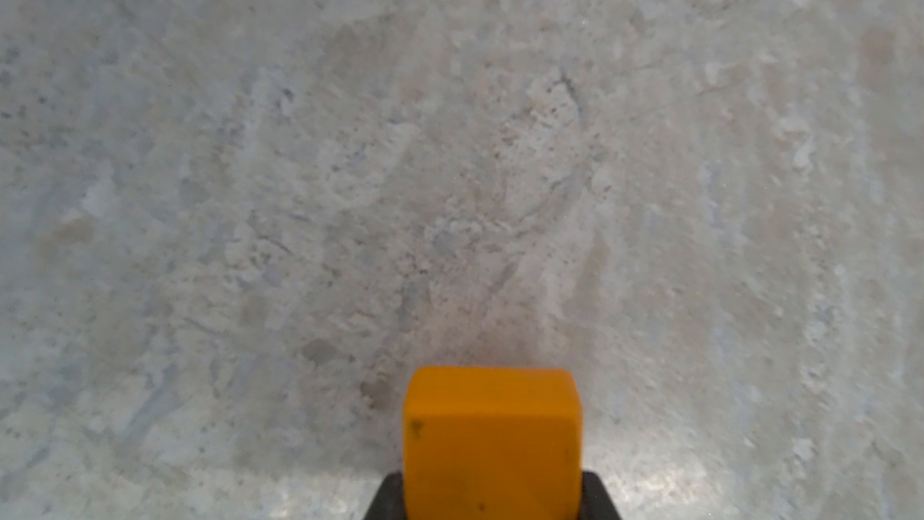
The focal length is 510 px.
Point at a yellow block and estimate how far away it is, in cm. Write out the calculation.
Pixel: (495, 424)
Endpoints: (406, 510), (577, 510)
Span in pixels = 577 - 406 = 171 px
Actual span ≈ 2.6 cm
Depth = focal length × actual span / span in pixels = 510 × 2.6 / 171 = 7.8 cm
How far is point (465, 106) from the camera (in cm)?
9.0
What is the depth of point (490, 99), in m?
0.091
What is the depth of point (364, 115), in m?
0.089
